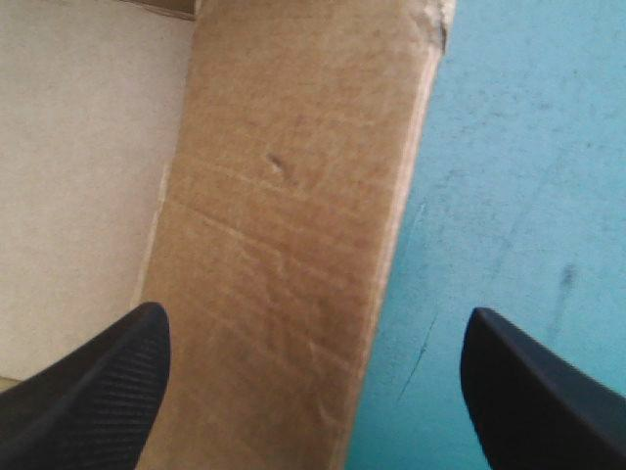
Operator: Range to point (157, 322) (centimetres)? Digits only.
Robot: 11.2
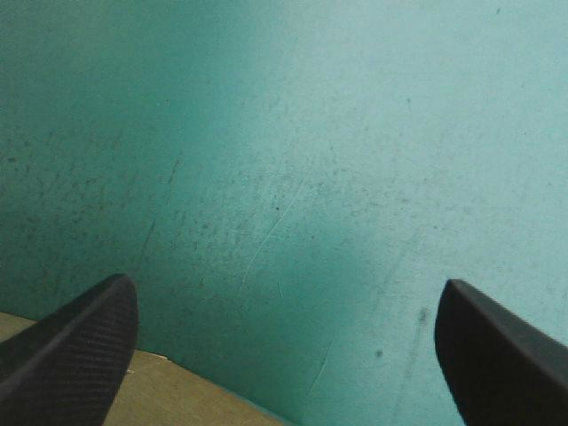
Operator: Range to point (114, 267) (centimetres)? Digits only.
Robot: 31.0
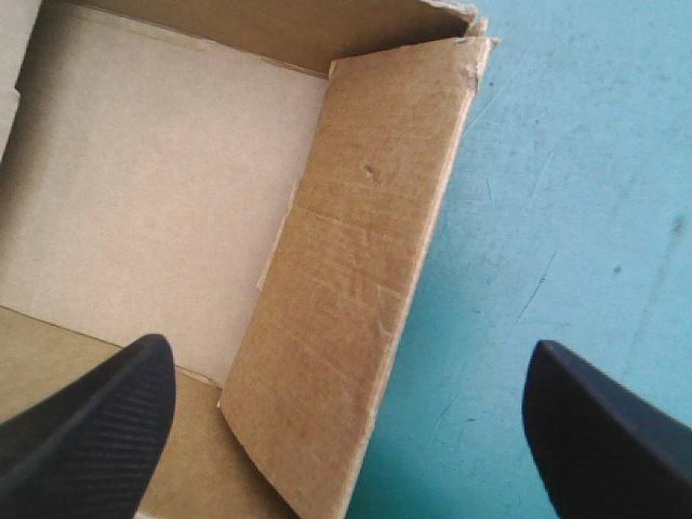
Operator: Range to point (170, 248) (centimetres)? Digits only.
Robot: 29.7
